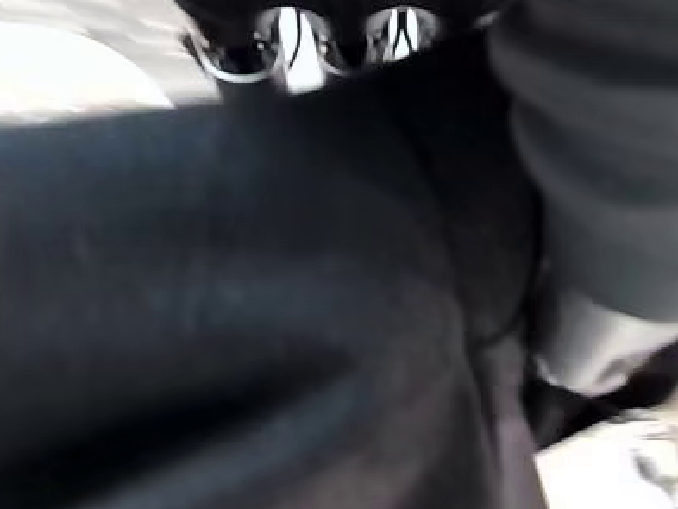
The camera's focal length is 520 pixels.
Estimate the camera's range to the spot at pixel column 344, row 442. (in inches) Return JSON.

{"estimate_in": 3.5}

What's the range from the camera to the black cloth at column 164, row 297, in inches? Return JSON.

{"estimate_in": 3.3}

From this vantage point, how far off is the spot at pixel column 178, row 271, in inches? Return JSON.

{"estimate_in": 3.3}

Can you tell how far the spot at pixel column 207, row 454 is from the camera, in inches? Return JSON.

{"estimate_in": 3.3}

From this vantage point, how far off is the spot at pixel column 9, row 406, in inches? Return JSON.

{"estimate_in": 3.0}

